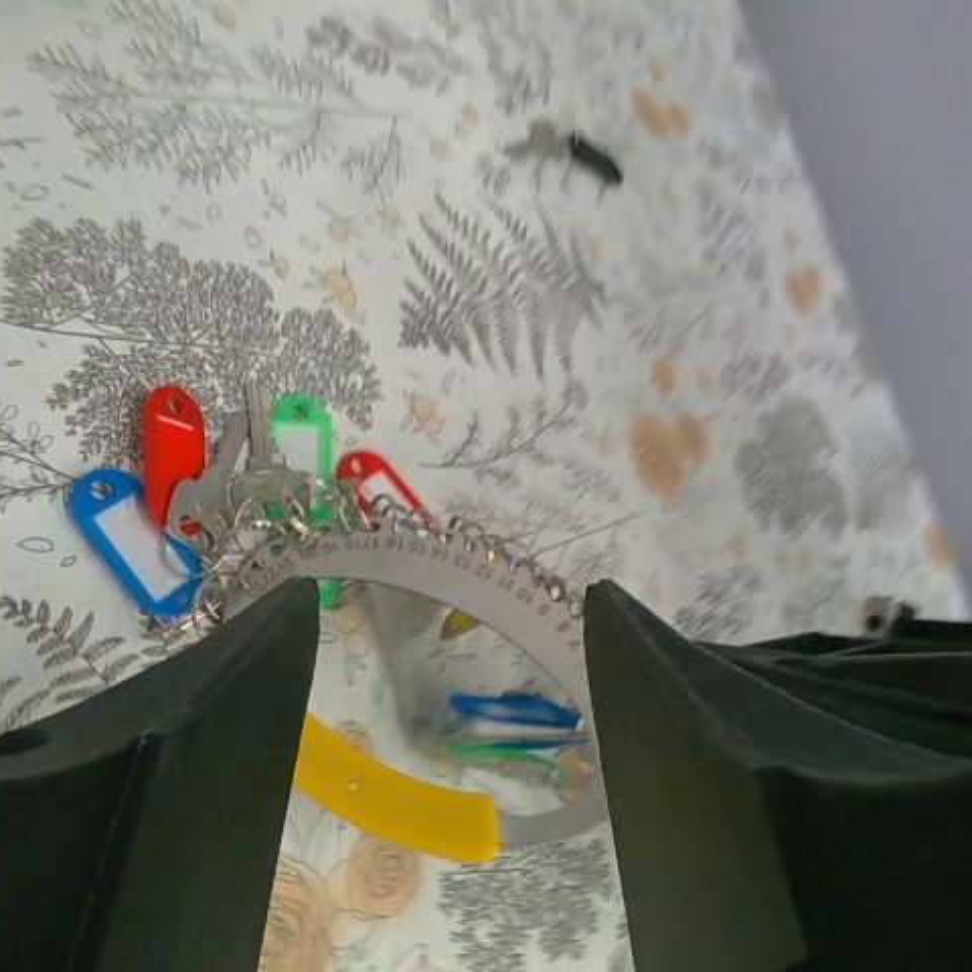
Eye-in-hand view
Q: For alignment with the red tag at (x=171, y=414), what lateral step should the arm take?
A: left 8.6 centimetres
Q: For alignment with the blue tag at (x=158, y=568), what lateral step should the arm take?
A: left 8.6 centimetres
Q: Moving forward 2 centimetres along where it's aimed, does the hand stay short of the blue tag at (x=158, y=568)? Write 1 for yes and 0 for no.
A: 1
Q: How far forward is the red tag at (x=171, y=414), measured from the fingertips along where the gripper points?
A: 9.1 centimetres
